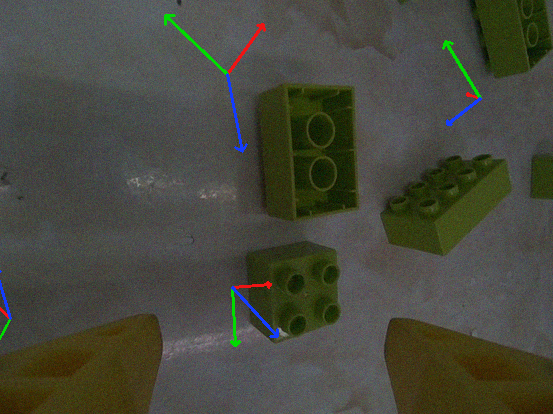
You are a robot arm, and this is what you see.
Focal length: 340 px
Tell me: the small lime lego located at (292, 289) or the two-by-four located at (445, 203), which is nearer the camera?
small lime lego
